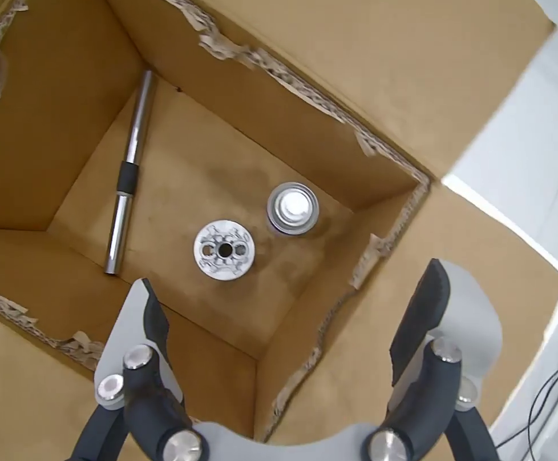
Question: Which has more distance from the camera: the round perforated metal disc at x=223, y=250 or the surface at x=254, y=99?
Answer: The round perforated metal disc at x=223, y=250

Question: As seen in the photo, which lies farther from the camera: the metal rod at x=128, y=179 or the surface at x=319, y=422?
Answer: The metal rod at x=128, y=179

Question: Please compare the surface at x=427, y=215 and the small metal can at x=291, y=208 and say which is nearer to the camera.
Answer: The surface at x=427, y=215

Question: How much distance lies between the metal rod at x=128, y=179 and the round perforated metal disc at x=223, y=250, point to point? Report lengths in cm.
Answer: ~13.5 cm

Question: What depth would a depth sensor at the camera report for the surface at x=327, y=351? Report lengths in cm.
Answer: ~18.8 cm

